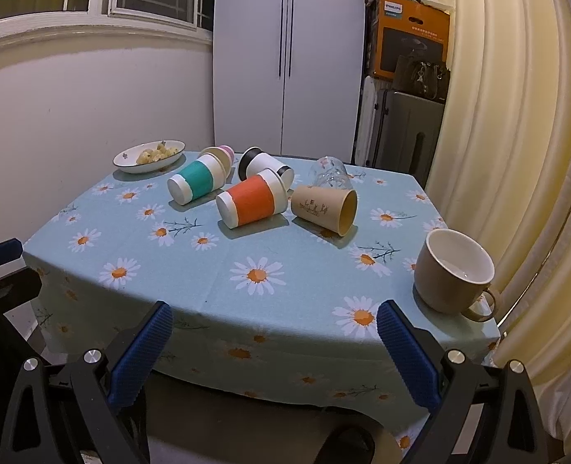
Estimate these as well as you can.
- The orange cup located at <251, 204> to the beige paper cup located at <326, 209>, how far?
- 10.6 centimetres
- Is the spot at <472, 288> farther from the camera than the white bowl located at <150, 156>, or is it the other way around?
- The white bowl located at <150, 156>
- Next: the spot at <142, 249> or the pink cup located at <222, 153>, which is closer to the camera?
- The spot at <142, 249>
- How much is the distance from the spot at <376, 364> to the teal cup located at <193, 182>?
- 38.8 centimetres
